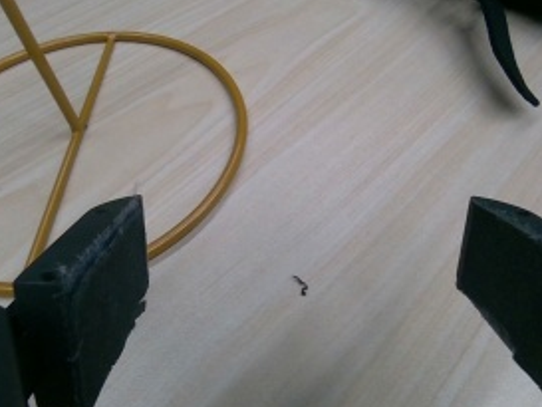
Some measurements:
What is the true 3D distance from the spot at (211,322) to the spot at (346,380)? Give it in inches. No need to be exact. Number only. -> 2
Is the spot at (211,322) at less than 10 inches from the camera? True or false? -> true
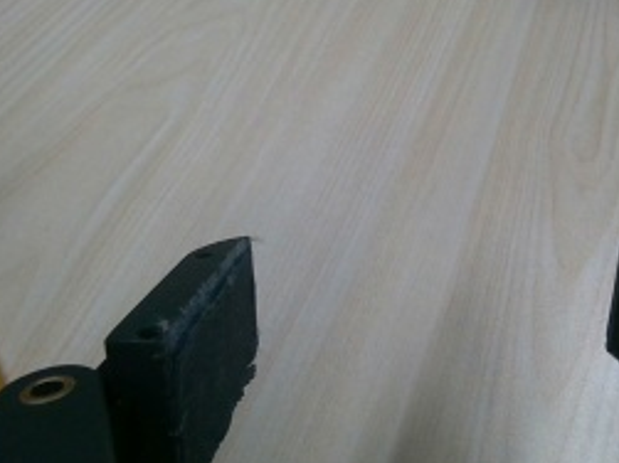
What is the true 3D distance from the spot at (484,136) to the spot at (351,358)? Give it in inches. No need to be exact. Number only. -> 4
Is the spot at (176,242) at less than 20 inches from the camera? True or false? -> true
